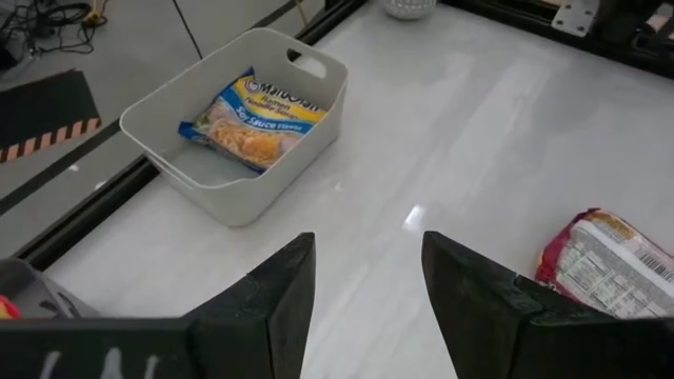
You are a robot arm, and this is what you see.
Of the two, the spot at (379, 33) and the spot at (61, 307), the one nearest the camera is the spot at (61, 307).
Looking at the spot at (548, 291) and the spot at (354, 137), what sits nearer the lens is the spot at (548, 291).
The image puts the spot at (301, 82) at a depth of three hundred ninety-two millimetres.
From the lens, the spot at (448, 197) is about three hundred fifty-six millimetres away.
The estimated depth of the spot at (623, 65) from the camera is four hundred eighty-one millimetres.
